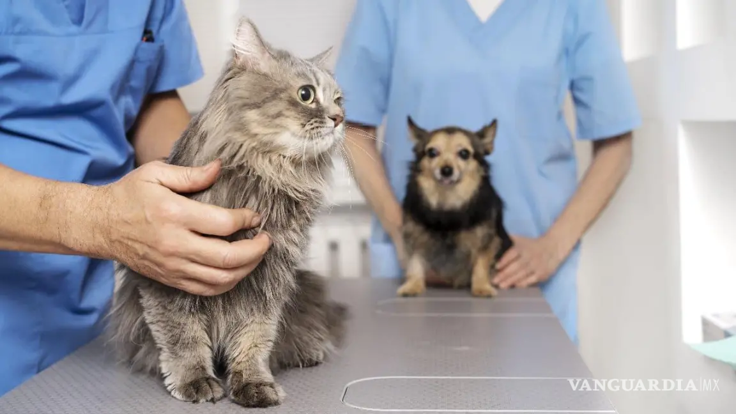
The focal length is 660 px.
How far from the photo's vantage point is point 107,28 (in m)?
1.21

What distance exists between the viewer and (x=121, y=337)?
3.39 ft

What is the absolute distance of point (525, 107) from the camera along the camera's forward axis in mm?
1776

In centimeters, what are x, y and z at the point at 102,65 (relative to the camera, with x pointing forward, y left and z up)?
(119, 48, 25)

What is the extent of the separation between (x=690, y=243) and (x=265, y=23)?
1.56 meters

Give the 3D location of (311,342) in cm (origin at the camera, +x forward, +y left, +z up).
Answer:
(106, 9, -22)

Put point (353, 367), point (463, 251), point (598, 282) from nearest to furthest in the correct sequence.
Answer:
point (353, 367) → point (463, 251) → point (598, 282)

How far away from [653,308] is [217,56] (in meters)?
1.66

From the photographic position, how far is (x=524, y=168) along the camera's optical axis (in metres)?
1.78

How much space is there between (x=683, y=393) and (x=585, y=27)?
941 mm

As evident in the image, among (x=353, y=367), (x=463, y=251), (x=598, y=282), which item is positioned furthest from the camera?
(x=598, y=282)

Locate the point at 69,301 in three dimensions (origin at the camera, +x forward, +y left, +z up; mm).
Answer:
(1216, 548, -174)

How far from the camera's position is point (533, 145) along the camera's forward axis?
1.80 metres

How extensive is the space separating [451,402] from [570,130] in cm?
153

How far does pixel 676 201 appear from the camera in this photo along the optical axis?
161 centimetres

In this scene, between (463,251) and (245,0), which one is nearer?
(463,251)

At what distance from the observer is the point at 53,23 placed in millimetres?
1166

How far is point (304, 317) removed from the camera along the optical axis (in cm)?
108

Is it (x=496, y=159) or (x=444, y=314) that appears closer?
(x=444, y=314)

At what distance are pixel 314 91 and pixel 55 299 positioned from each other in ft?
2.15

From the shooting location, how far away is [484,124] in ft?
5.84

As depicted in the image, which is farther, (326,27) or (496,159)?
(326,27)

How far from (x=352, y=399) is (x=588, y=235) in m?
1.57
